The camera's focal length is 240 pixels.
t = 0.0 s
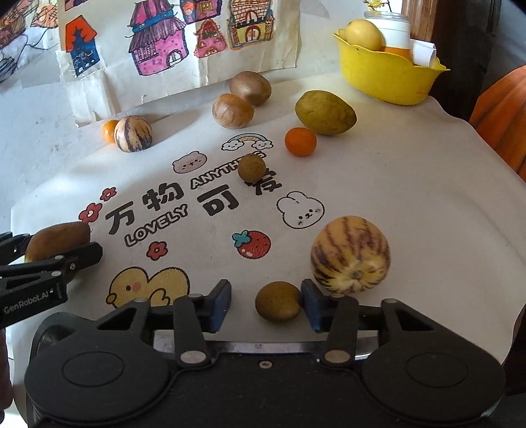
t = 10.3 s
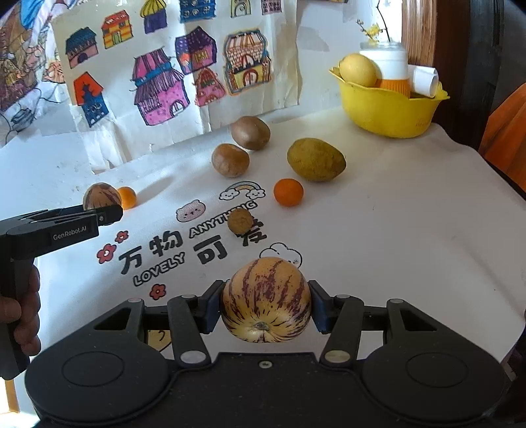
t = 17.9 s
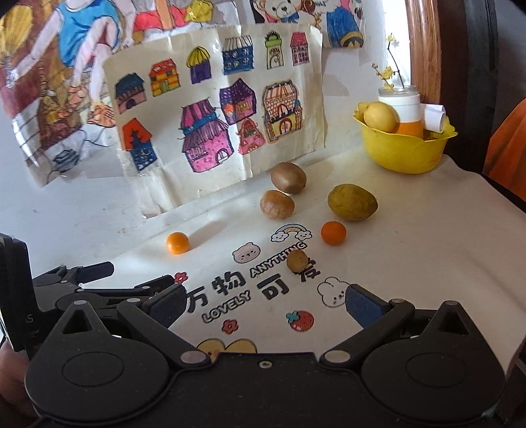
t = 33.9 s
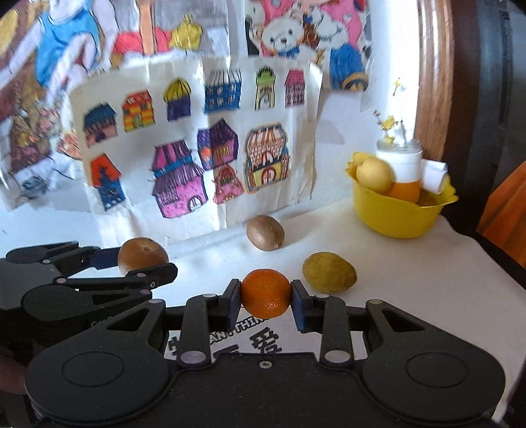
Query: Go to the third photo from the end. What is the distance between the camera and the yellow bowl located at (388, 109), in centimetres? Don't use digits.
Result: thirty centimetres
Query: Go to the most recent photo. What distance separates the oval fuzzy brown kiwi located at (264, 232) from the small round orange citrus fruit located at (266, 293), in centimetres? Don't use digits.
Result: twenty-five centimetres
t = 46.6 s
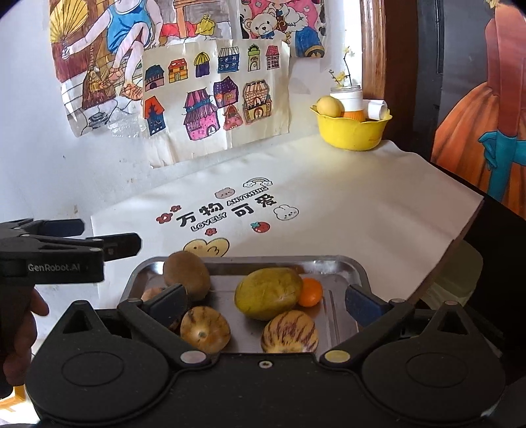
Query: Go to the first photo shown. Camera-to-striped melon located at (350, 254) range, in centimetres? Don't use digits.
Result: fourteen centimetres
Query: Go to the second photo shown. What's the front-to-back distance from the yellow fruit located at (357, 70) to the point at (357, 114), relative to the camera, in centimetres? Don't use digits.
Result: eight centimetres
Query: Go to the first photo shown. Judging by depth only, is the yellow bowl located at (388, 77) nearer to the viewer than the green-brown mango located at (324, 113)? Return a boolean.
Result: false
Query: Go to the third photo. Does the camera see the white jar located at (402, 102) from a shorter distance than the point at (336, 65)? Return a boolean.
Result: true
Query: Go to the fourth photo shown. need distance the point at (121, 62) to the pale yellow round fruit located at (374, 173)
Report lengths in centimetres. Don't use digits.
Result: thirty-eight centimetres
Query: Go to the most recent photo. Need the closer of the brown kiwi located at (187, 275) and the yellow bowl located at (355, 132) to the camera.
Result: the brown kiwi
